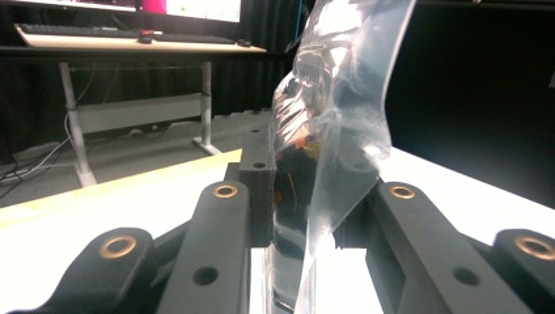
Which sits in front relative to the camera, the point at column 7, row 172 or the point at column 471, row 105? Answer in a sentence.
Looking at the point at column 7, row 172 and the point at column 471, row 105, the camera sits closer to the point at column 471, row 105.
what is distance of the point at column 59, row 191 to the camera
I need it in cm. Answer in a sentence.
Judging by eye, the point at column 59, row 191 is 141 cm from the camera.
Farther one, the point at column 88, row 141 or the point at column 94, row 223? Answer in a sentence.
Between the point at column 88, row 141 and the point at column 94, row 223, the object deeper in the scene is the point at column 88, row 141.
